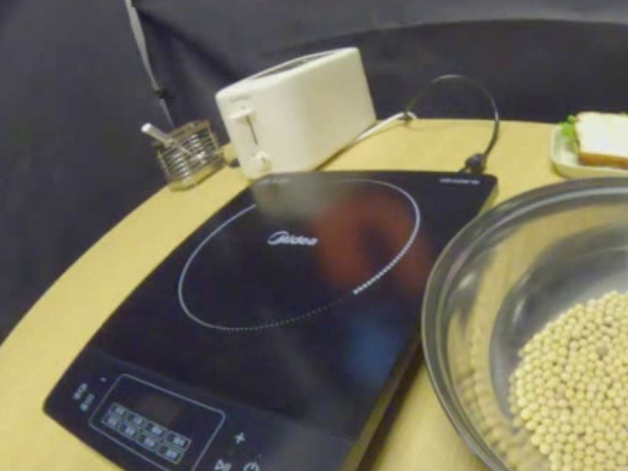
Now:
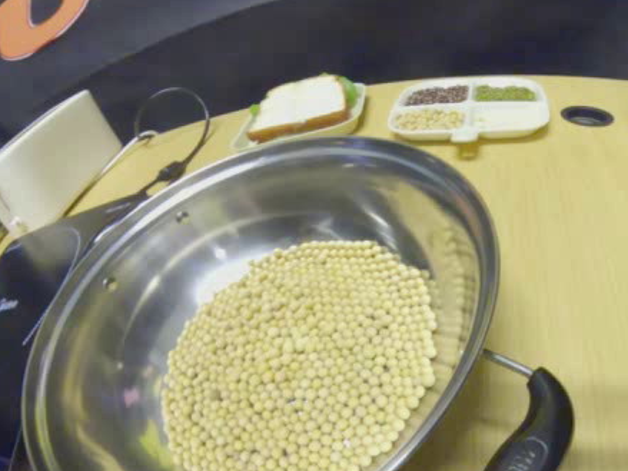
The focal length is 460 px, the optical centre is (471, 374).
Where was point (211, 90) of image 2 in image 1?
[497, 92]
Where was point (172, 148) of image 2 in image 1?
[449, 137]
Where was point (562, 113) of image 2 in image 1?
out of view
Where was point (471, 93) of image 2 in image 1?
out of view
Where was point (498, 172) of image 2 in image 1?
out of view
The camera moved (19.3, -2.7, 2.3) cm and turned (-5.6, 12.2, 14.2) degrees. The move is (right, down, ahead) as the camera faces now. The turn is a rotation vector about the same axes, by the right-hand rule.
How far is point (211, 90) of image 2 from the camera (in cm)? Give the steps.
Match in image 1: (497, 92)
Lens distortion: too large to triangulate
Estimated depth ~ 53.3 cm
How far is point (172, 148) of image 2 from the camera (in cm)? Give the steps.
Match in image 1: (449, 137)
Lens distortion: too large to triangulate
Estimated depth ~ 48.2 cm
